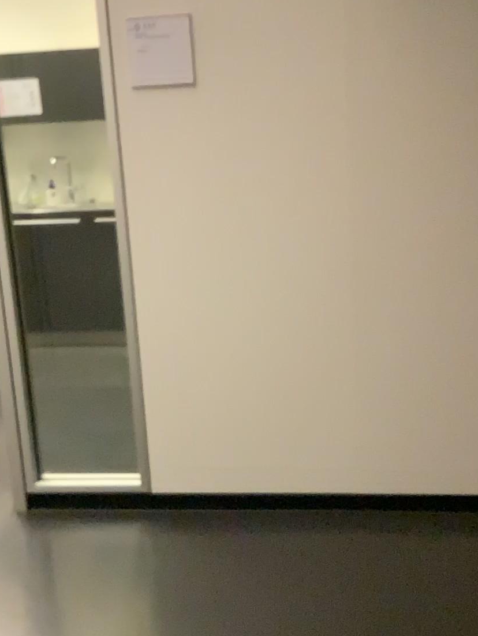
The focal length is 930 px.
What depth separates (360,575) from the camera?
2835mm

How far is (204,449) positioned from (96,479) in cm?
45

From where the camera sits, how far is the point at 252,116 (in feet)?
9.96

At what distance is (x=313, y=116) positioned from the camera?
300cm

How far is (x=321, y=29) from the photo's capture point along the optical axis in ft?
9.66

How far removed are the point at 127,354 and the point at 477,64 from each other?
1502mm

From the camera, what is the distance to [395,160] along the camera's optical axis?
2992mm

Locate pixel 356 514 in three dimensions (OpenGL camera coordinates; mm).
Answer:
(418, -699, -3285)

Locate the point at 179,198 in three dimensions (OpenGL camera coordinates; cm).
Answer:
(-20, 40, -313)

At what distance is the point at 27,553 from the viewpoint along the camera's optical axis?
10.1 feet

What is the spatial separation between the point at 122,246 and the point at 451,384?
1205mm

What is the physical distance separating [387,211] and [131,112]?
2.95 ft

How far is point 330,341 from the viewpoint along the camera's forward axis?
3.16 m

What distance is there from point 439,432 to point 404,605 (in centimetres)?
72

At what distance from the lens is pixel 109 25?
3041mm

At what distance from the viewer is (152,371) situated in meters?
3.26

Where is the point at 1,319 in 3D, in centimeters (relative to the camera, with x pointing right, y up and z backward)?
(-84, -1, -331)
